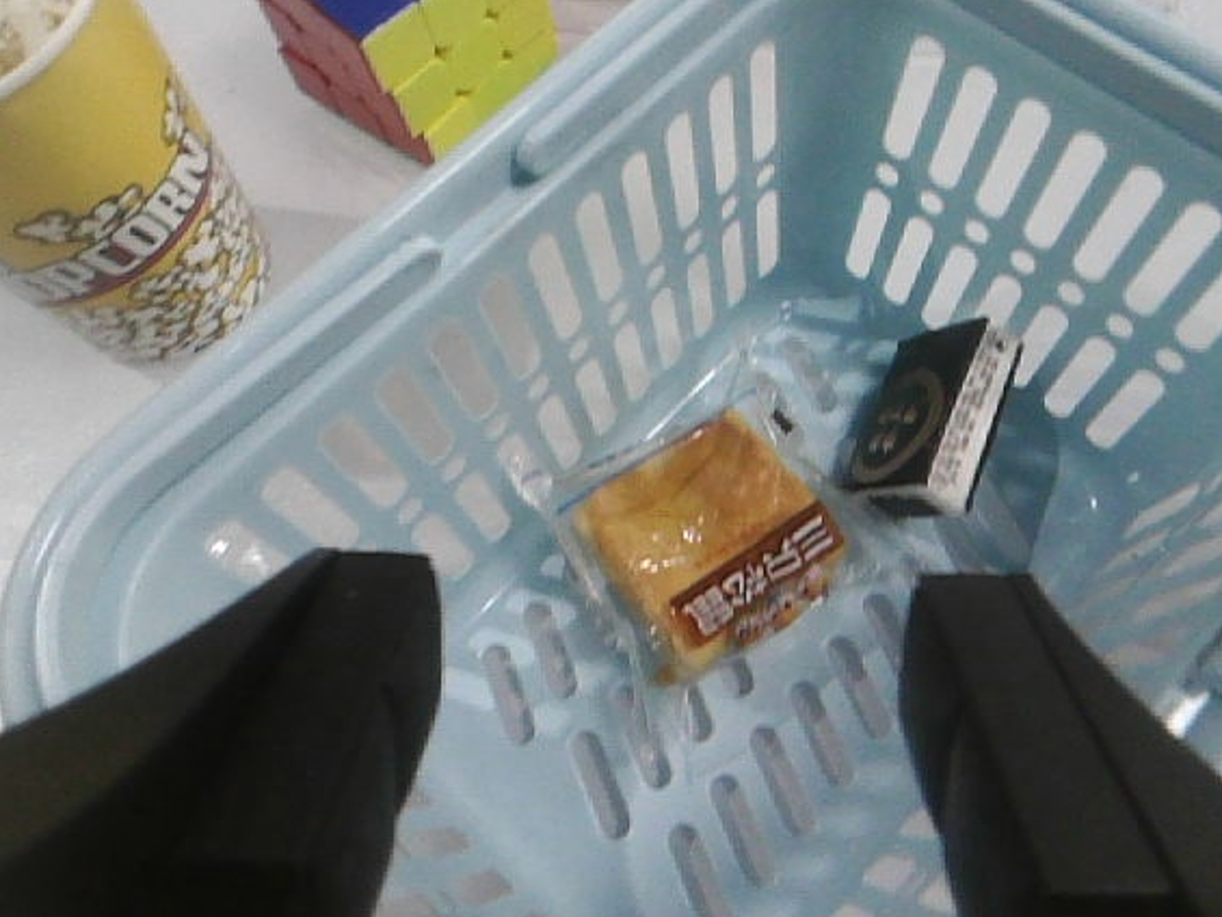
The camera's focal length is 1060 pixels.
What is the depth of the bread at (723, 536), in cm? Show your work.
Real size ~ 7.2 cm
Edges: (624, 598), (806, 485)
Size in pixels = sqrt((806 - 624)**2 + (598 - 485)**2) = 214 px
Distance = focal length * real size / size in pixels = 1060 * 7.2 / 214 = 35.7 cm
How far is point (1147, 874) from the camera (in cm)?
7.1
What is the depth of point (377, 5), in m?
0.415
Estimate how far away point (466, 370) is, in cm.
30.7
